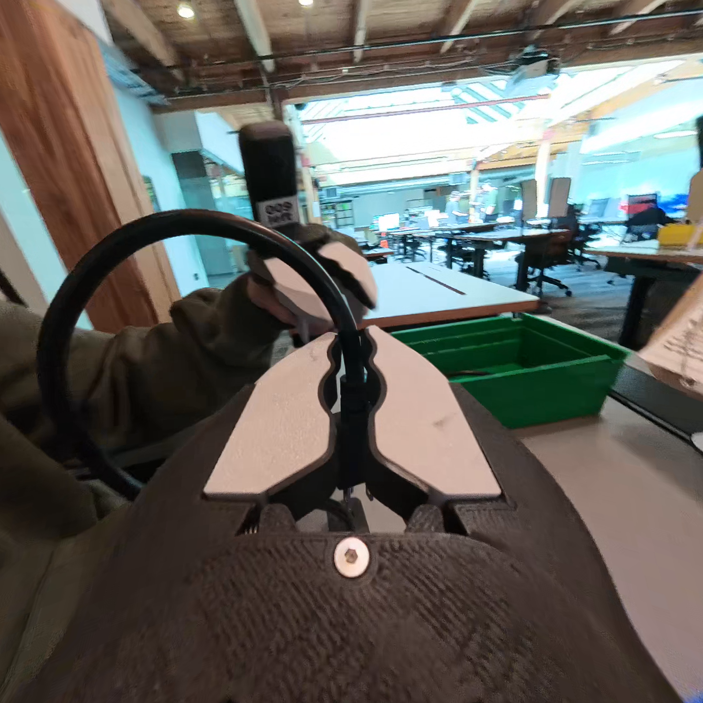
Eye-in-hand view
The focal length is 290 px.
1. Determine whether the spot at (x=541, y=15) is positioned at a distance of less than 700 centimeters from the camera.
yes
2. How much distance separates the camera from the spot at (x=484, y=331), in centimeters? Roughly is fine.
about 59 centimeters
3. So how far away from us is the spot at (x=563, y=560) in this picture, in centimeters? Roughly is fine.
about 5 centimeters
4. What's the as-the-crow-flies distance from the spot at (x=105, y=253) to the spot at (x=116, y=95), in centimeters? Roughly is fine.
about 538 centimeters
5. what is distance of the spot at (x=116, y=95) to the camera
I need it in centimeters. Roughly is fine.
about 357 centimeters
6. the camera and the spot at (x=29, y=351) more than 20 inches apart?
no
